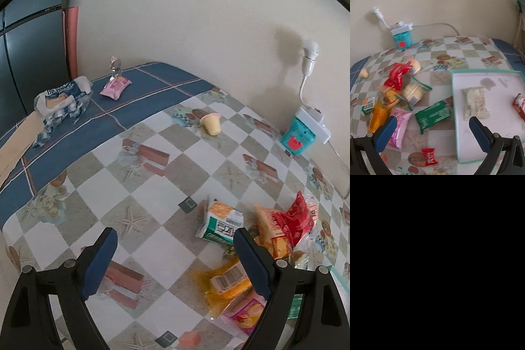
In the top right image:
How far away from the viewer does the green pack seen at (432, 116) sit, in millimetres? The camera is 179 mm from the green pack seen at (432, 116).
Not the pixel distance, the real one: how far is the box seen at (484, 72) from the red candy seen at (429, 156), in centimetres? It comes to 26.9 cm.
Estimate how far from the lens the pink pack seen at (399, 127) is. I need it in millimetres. Roughly 170 mm.
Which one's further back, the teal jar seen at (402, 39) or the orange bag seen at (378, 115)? The teal jar is the more distant one.
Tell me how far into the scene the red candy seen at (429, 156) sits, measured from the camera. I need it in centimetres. Close to 14.1 cm.
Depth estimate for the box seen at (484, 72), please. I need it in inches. Looks like 9.0 in.
